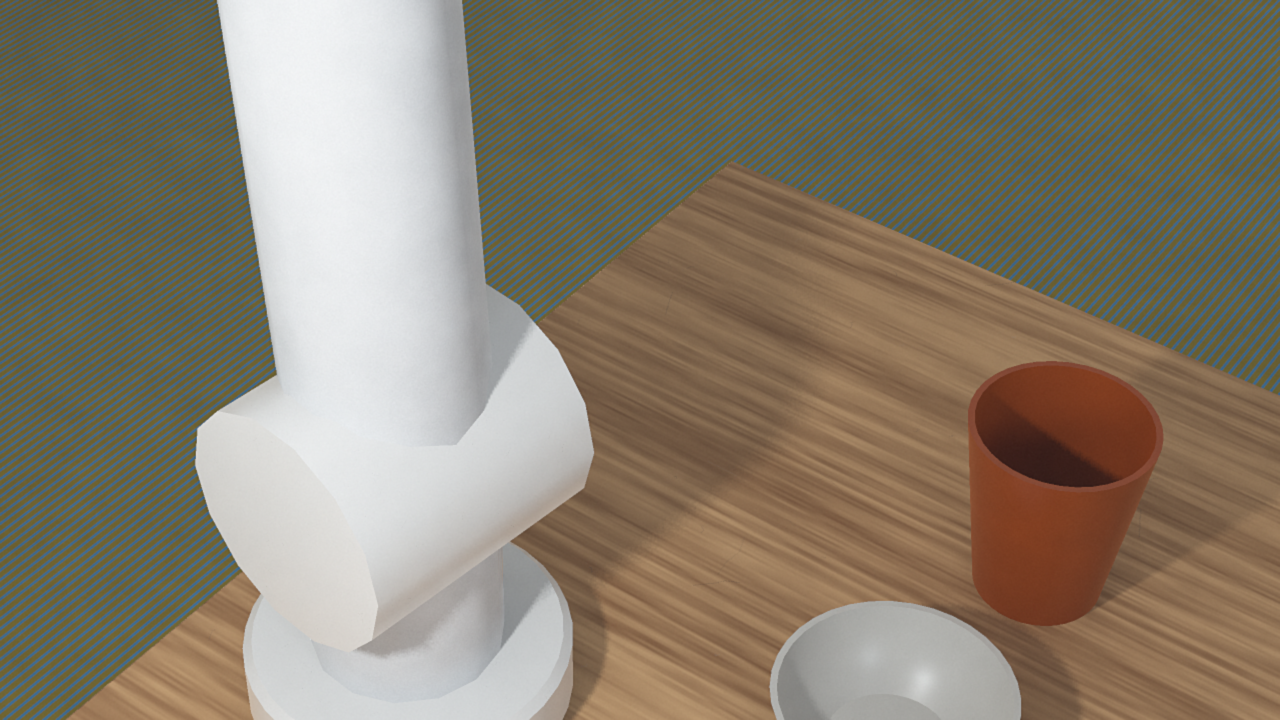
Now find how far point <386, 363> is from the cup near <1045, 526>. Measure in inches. 12in
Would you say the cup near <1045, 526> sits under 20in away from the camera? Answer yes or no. no
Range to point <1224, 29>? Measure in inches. 121in
